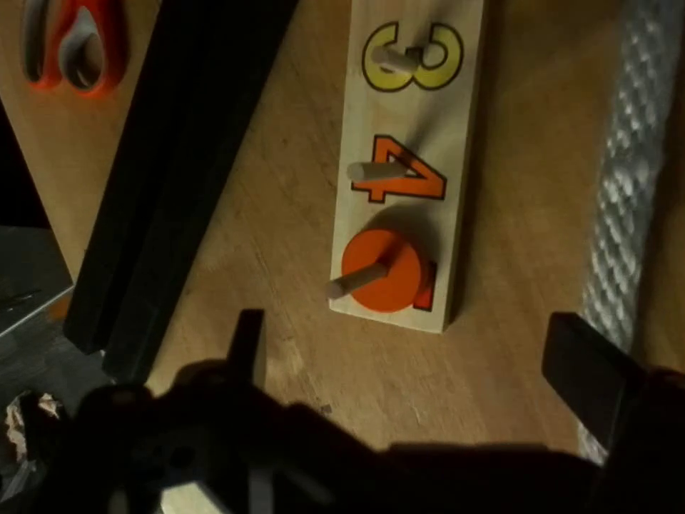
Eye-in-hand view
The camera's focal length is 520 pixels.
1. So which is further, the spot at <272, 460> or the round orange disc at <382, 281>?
round orange disc at <382, 281>
